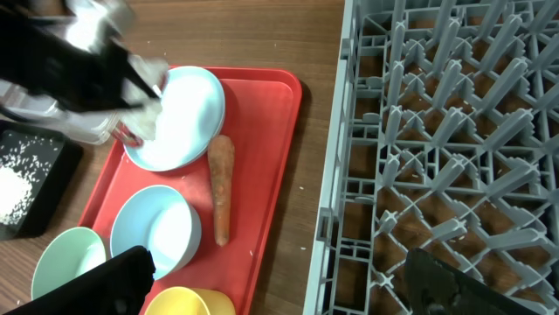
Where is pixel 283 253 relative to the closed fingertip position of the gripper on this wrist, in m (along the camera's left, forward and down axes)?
(-0.008, 0.250, 0.082)

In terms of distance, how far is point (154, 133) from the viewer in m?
0.360

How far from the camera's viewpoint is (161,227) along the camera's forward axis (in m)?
0.396

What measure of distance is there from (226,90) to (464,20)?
13.72 inches

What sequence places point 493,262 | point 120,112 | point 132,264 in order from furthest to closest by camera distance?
point 120,112
point 493,262
point 132,264

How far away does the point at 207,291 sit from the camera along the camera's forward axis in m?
0.306

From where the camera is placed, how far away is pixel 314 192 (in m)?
0.361

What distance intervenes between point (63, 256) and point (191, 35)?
42.0 centimetres

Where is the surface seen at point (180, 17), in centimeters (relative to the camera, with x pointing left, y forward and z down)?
(19.2, 56.2, -27.8)

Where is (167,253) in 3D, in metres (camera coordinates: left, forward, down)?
(0.147, 0.380, 0.130)

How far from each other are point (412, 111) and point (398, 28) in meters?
0.093

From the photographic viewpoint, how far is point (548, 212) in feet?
0.918

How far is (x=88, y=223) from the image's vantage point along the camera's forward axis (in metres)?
0.431

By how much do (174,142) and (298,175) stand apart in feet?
0.683

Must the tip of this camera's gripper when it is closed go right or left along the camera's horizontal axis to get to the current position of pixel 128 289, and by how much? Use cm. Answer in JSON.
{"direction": "left", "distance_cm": 4.2}

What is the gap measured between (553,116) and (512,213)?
0.120 meters

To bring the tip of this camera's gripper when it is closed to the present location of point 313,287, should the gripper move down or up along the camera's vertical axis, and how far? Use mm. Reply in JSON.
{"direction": "down", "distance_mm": 72}

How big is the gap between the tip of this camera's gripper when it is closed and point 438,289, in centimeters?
4.8

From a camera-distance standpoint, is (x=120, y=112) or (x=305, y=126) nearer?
(x=120, y=112)

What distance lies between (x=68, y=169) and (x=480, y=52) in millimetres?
646

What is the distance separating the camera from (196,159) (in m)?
0.421

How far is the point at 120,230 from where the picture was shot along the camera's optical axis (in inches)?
14.66

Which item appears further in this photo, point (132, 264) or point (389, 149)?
point (389, 149)

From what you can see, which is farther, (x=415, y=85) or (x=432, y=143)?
(x=415, y=85)

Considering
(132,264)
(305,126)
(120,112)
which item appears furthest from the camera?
(305,126)

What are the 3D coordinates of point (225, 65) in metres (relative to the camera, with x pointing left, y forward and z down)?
(0.087, 0.482, -0.156)

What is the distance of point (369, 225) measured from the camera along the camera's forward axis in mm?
327
